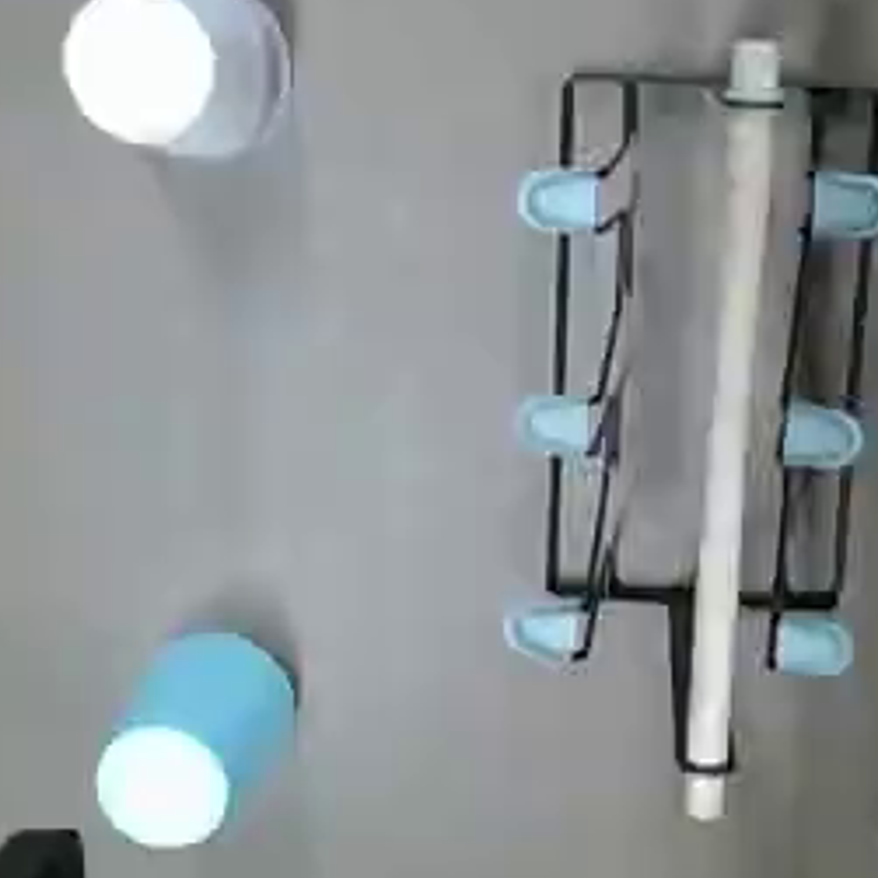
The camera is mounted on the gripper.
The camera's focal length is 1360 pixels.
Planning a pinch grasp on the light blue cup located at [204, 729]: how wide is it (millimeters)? 64
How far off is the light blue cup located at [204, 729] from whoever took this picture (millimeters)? 564
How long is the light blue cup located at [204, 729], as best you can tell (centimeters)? 9.6
